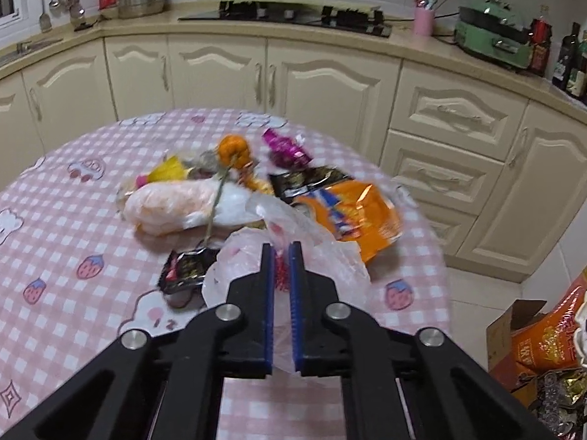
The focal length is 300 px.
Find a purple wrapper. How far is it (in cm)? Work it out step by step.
Location: (286, 150)
Edge pixels: (277, 167), (291, 138)
Size in pixels = sqrt((291 - 277)^2 + (167 - 138)^2) = 32 px
Physical size ≈ 3.9 cm
Depth = focal length * physical size / size in pixels = 300 * 3.9 / 32 = 36.6 cm
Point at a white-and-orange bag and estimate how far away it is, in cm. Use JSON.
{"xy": [177, 204], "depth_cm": 25.2}
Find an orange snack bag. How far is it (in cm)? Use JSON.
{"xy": [354, 211], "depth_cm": 28.0}
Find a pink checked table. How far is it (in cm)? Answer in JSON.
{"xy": [44, 236], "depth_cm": 25.5}
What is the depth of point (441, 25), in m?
1.025
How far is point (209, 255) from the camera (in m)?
0.231
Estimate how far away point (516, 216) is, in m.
0.818
